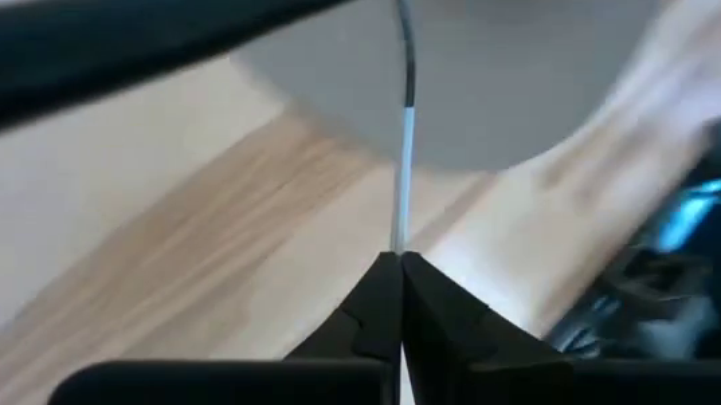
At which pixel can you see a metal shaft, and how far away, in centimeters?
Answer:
(x=406, y=156), 22.6 cm
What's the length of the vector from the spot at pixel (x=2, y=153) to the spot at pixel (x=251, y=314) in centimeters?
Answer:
roughly 10.8 cm
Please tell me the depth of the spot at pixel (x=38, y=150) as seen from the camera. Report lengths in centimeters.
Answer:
roughly 13.9 cm
